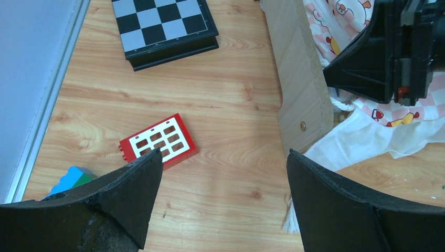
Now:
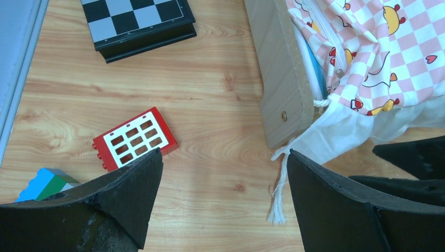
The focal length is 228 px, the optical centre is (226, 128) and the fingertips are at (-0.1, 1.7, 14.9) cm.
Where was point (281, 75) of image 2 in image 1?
[301, 87]
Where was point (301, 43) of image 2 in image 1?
[321, 57]
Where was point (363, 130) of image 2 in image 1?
[381, 141]
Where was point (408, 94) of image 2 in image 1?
[428, 108]
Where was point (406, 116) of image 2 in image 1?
[426, 131]
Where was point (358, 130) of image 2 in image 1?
[376, 141]
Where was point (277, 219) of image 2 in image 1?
[292, 228]
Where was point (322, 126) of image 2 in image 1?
[341, 133]
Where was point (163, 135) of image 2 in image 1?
[185, 140]
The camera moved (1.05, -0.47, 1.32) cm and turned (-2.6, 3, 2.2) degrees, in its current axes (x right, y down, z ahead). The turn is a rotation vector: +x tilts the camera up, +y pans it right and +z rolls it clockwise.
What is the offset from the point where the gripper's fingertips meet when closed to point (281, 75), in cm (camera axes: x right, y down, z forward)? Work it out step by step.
Match in image 1: (301, 87)
Lens distortion: small
With the camera's turn undone = (301, 87) rotated by (2.6, -3, -2.2) degrees = (287, 74)
Disparity in x = 287 - 281 = 6 px, too small to triangulate
Estimated depth ≈ 25.5 cm
Right of the camera = (x - centre x) × depth / focal length = (281 - 226) × 25.5 / 228 = 6.2 cm
Down from the camera = (y - centre y) × depth / focal length = (75 - 128) × 25.5 / 228 = -5.9 cm
From the fingertips = (right, down, depth) - fingertips = (6.2, -5.9, 25.5) - (-0.1, 1.7, 14.9) = (6.3, -7.6, 10.6) cm
Would the fingertips close on that exact spot? no
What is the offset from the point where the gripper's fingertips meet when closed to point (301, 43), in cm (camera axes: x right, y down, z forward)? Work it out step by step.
Match in image 1: (321, 57)
Lens distortion: small
With the camera's turn undone = (321, 57) rotated by (2.6, -3, -2.2) degrees = (306, 44)
Disparity in x = 306 - 301 = 5 px, too small to triangulate
Estimated depth ≈ 28.2 cm
Right of the camera = (x - centre x) × depth / focal length = (301 - 226) × 28.2 / 228 = 9.3 cm
Down from the camera = (y - centre y) × depth / focal length = (43 - 128) × 28.2 / 228 = -10.5 cm
From the fingertips = (right, down, depth) - fingertips = (9.3, -10.5, 28.2) - (-0.1, 1.7, 14.9) = (9.4, -12.2, 13.3) cm
Would the fingertips close on that exact spot? no
